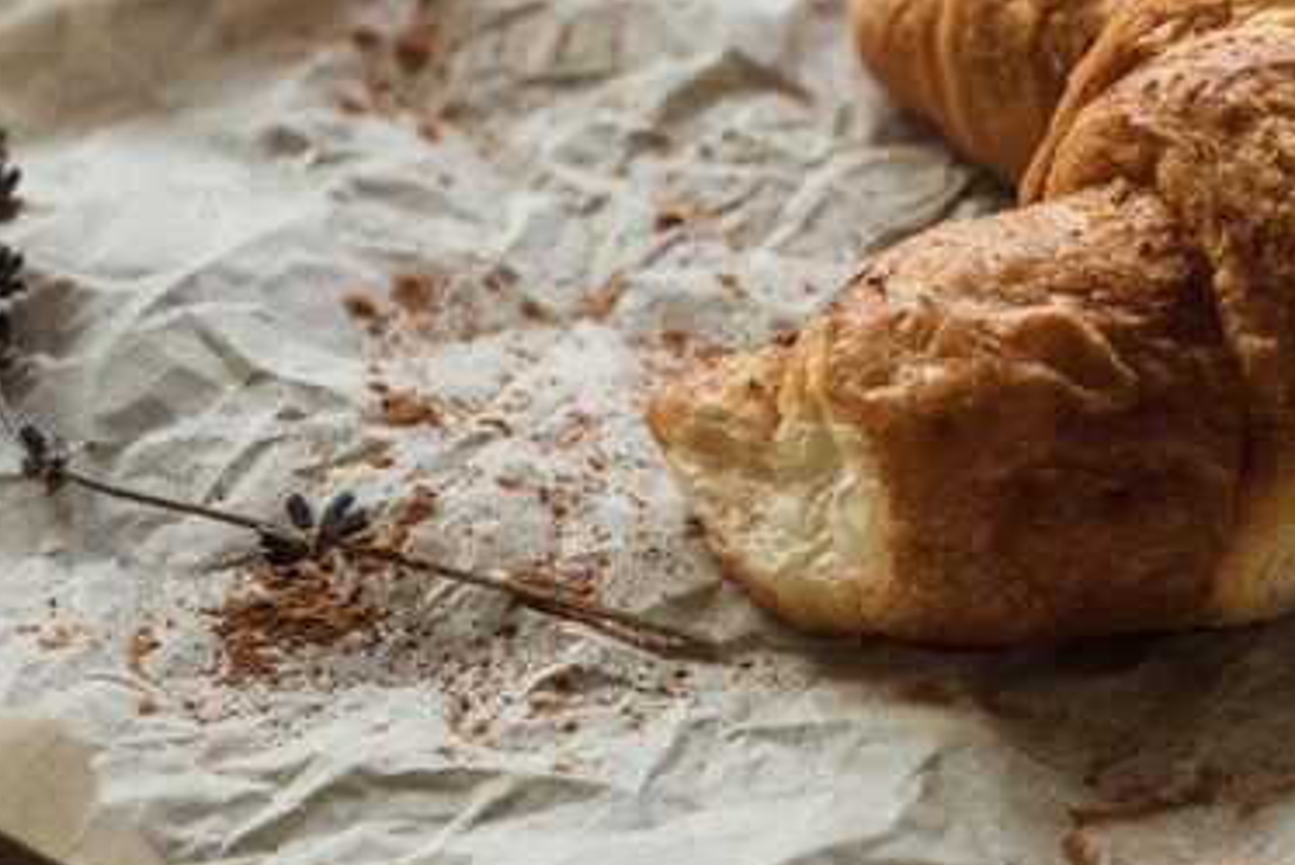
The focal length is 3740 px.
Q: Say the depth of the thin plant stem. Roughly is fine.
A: 0.44 m
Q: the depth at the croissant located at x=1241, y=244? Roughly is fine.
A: 0.42 m
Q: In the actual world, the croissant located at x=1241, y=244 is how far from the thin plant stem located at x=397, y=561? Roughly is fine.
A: 0.11 m
